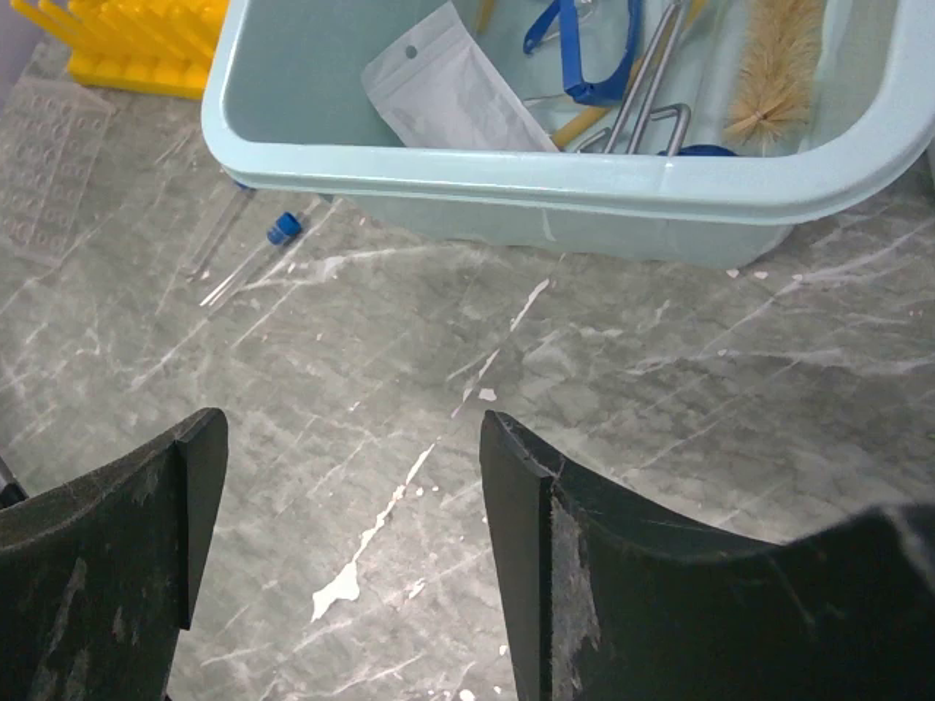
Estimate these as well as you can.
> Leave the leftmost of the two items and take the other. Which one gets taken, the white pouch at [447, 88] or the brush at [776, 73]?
The brush.
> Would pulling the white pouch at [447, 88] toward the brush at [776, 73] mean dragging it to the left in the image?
No.
